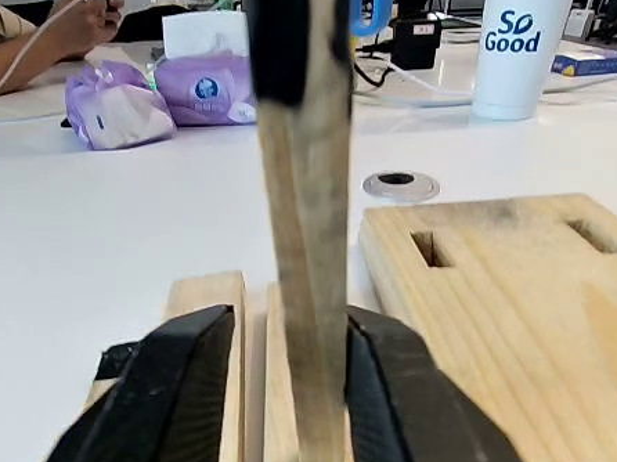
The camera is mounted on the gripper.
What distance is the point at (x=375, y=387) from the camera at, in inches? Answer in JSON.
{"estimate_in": 2.6}

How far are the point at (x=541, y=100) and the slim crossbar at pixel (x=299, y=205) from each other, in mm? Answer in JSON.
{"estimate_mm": 604}

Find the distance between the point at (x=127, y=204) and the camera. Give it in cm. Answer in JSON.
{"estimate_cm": 32.7}

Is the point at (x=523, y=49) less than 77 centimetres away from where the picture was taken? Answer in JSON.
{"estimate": true}

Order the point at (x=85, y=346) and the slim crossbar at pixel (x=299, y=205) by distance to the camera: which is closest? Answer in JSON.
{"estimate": "slim crossbar at pixel (x=299, y=205)"}

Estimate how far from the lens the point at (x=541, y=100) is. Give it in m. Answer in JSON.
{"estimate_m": 0.572}

